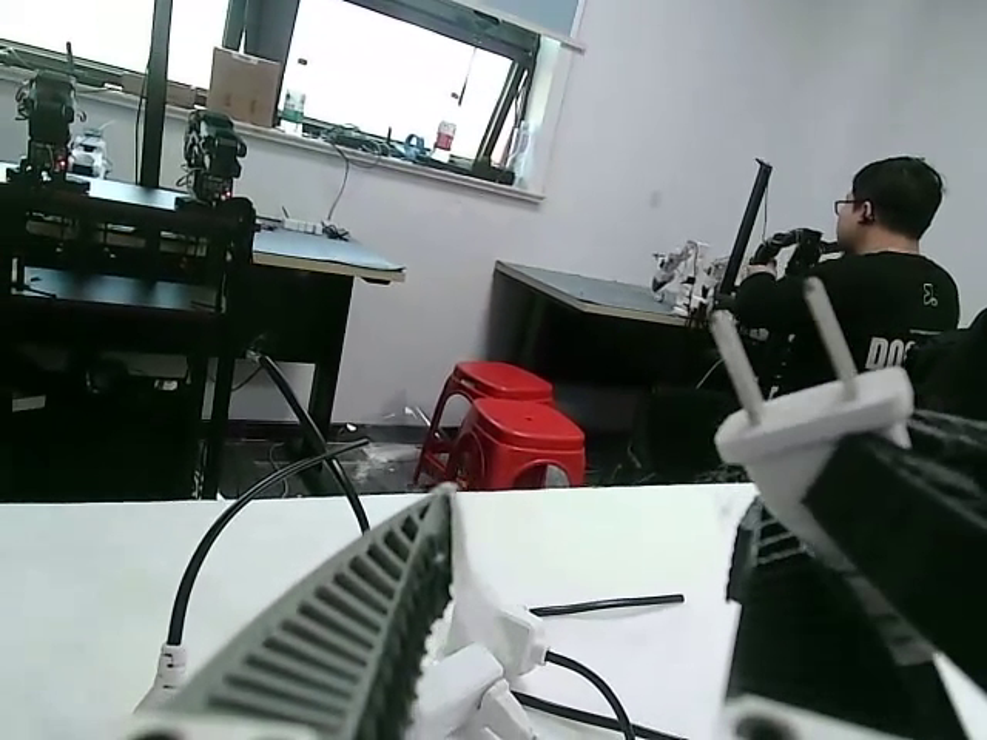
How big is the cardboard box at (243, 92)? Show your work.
Real size ~ 11.3 cm
Opposite edges: (240, 120), (249, 54)
Apparent size = sqrt((249 - 240)**2 + (120 - 54)**2) = 67 px
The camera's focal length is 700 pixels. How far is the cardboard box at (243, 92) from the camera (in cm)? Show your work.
Depth = focal length * real size / apparent size = 700 * 11.3 / 67 = 118.1 cm
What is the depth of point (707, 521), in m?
0.531
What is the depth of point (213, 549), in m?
0.366
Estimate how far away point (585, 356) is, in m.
1.674
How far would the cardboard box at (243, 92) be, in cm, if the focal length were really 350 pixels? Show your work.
Depth = focal length * real size / apparent size = 350 * 11.3 / 67 = 59.0 cm
